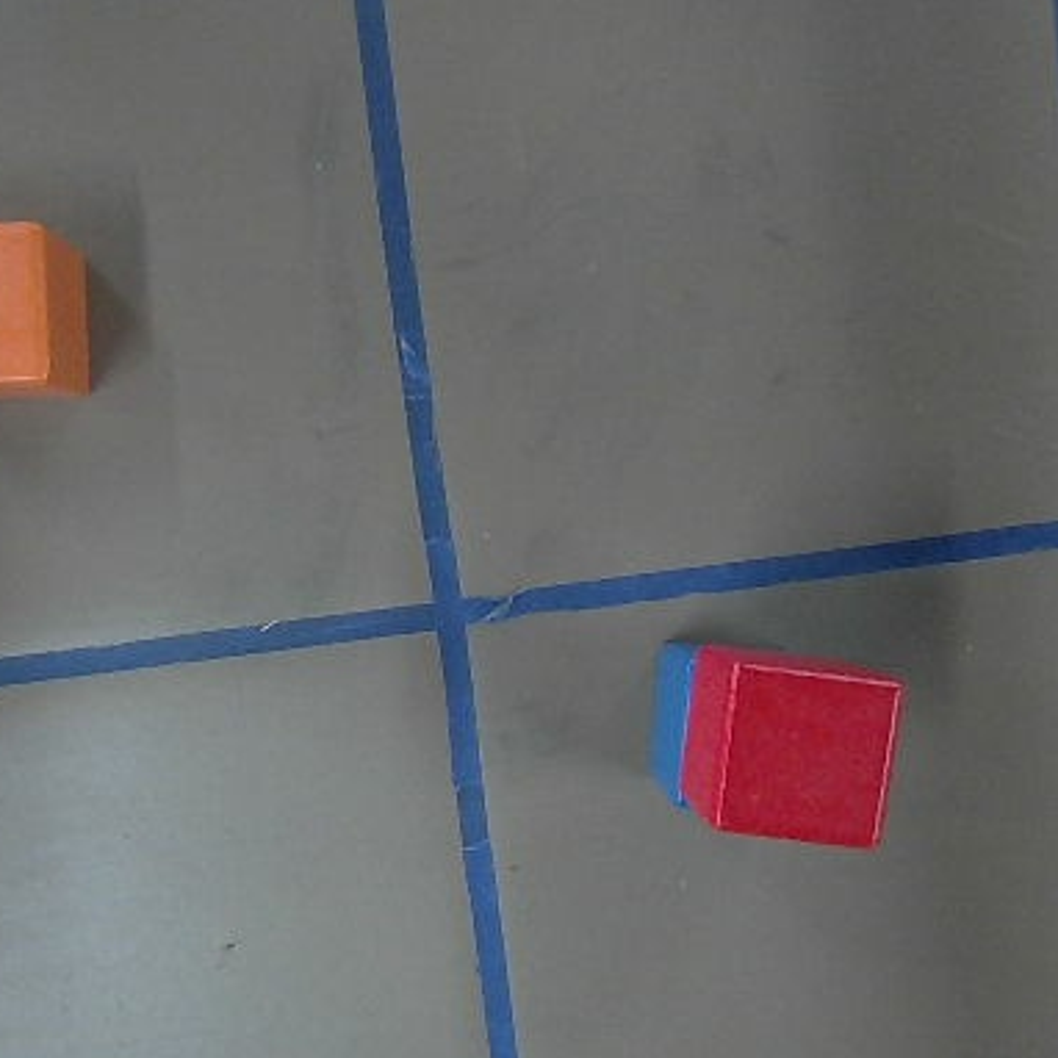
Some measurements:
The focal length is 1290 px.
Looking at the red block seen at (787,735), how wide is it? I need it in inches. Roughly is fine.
About 2in.

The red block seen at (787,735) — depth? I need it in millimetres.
About 361mm.

